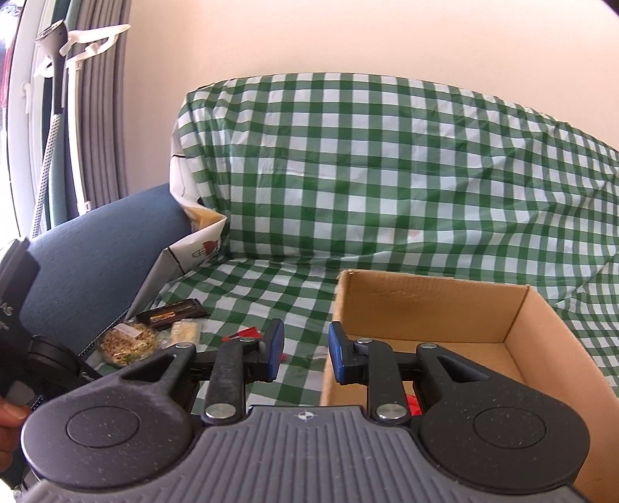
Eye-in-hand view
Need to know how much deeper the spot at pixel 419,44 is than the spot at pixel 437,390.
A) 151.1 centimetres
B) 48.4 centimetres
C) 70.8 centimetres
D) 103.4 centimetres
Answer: B) 48.4 centimetres
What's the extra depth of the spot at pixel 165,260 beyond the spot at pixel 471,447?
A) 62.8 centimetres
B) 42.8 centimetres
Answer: B) 42.8 centimetres
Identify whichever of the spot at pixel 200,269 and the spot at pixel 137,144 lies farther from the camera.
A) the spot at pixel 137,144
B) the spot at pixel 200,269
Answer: A) the spot at pixel 137,144
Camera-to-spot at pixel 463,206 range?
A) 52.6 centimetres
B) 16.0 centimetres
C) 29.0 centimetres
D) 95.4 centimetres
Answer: A) 52.6 centimetres
